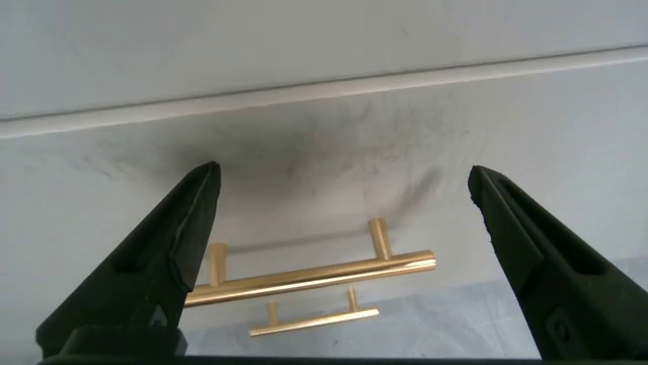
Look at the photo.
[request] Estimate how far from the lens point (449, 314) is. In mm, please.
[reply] Maybe 581 mm.
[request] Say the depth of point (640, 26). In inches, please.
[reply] About 5.1 in.
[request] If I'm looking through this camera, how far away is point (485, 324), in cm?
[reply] Roughly 57.2 cm.
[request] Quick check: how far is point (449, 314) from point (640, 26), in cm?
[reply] Looks like 54.9 cm.
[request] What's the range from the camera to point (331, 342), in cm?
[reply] Roughly 56.4 cm.
